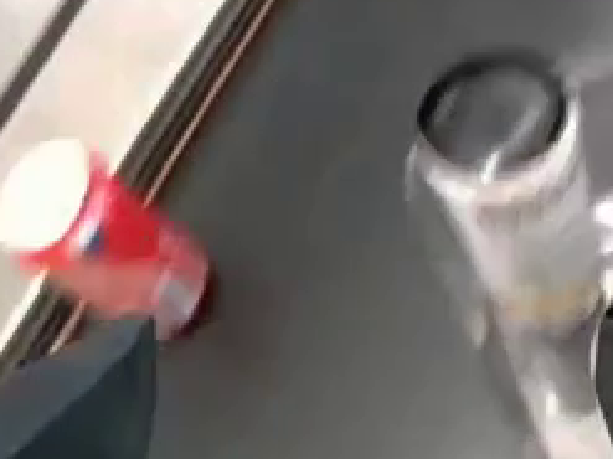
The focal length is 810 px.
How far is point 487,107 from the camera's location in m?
0.284

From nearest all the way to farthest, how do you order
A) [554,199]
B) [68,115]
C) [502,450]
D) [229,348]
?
[554,199] < [502,450] < [229,348] < [68,115]

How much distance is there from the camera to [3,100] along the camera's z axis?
2.132 meters

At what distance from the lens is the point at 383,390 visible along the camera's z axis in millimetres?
419

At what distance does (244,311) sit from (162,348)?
0.055m

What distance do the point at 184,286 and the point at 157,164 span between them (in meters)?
0.120

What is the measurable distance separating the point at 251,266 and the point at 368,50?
0.545ft

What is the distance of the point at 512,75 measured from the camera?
0.285 meters

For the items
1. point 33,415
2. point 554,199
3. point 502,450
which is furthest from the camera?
point 502,450

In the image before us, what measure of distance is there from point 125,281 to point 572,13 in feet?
1.010

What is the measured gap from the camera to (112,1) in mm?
2173

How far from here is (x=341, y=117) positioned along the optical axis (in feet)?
1.690

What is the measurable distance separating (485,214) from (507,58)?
0.057m

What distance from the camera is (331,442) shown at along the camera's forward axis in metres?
0.416

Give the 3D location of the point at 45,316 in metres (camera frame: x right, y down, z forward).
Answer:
(-0.166, 0.055, 0.511)

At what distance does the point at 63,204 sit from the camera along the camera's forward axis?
0.389 m

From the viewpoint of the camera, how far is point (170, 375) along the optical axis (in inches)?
18.55

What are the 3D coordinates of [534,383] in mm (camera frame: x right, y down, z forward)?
(111, 75, 393)

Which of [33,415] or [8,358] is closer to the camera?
[33,415]

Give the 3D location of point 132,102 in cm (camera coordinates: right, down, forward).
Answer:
(-42.2, -30.7, 194.6)

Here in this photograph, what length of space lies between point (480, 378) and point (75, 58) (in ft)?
6.276

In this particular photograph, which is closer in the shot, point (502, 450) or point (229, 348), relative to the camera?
point (502, 450)

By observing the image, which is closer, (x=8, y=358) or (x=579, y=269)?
(x=579, y=269)
